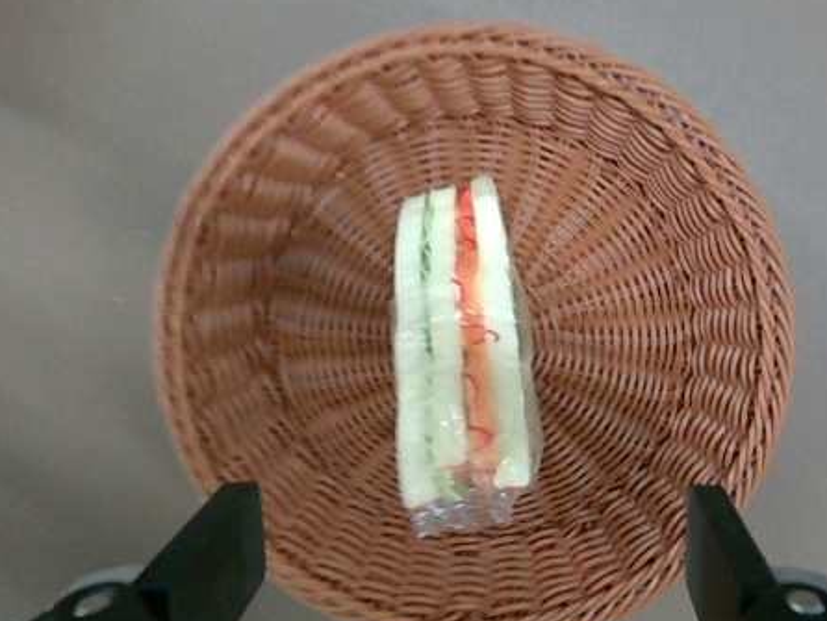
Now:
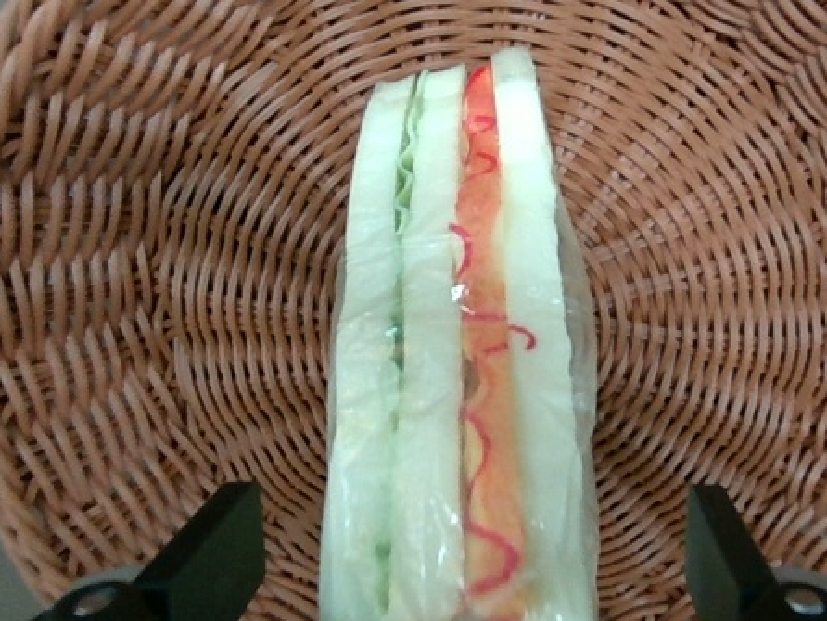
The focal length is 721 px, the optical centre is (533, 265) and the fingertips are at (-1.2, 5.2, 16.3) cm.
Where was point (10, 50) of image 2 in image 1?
[203, 193]
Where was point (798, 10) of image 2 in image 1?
[642, 147]
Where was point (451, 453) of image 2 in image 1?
[458, 392]
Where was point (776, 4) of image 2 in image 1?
[631, 144]
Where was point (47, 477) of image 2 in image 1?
[215, 440]
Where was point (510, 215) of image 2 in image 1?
[484, 273]
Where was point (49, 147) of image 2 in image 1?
[218, 244]
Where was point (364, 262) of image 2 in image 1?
[406, 301]
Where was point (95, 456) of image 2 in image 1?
[239, 430]
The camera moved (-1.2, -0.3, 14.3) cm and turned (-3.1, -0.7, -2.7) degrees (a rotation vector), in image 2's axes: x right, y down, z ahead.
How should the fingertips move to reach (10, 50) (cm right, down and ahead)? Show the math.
Match in image 1: (203, 193)
Lens distortion: small
Without the rotation = (203, 193) rotated by (3.1, 0.7, 2.7) degrees = (216, 139)
Disparity in x = 216 - 10 = 206 px
Pixels from centre = 216 - 533 = -317 px
Depth = (focal length * move right - pixels from centre * move ahead) / disparity = (721 * (-1.2) - (-317) * 14.3) / 206 = (-865.2 - (-4533.1)) / 206 = 3667.9 / 206 = 17.8 cm
Right of the camera = (x - centre x) * depth / focal length = (10 - 533) * 17.8 / 721 = -12.9 cm
Down from the camera = (y - centre y) * depth / focal length = (50 - 265) * 17.8 / 721 = -5.3 cm
From the fingertips = (right, down, depth) - fingertips = (-12.9, -5.3, 17.8) - (-1.2, 5.2, 16.3) = (-11.7, -10.5, 1.5) cm
Between the fingers? no
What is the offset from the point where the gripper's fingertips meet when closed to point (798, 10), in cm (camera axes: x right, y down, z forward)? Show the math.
Match in image 1: (642, 147)
Lens distortion: small
Without the rotation = (642, 147) rotated by (3.1, 0.7, 2.7) degrees = (659, 112)
Disparity in x = 659 - 798 = -139 px
Pixels from centre = 659 - 533 = 126 px
Depth = (focal length * move right - pixels from centre * move ahead) / disparity = (721 * (-1.2) - 126 * 14.3) / (-139) = (-865.2 - 1801.8) / (-139) = -2667 / (-139) = 19.2 cm
Right of the camera = (x - centre x) * depth / focal length = (798 - 533) * 19.2 / 721 = 7.1 cm
Down from the camera = (y - centre y) * depth / focal length = (10 - 265) * 19.2 / 721 = -6.8 cm
From the fingertips = (right, down, depth) - fingertips = (7.1, -6.8, 19.2) - (-1.2, 5.2, 16.3) = (8.3, -12.0, 2.9) cm
Between the fingers? no
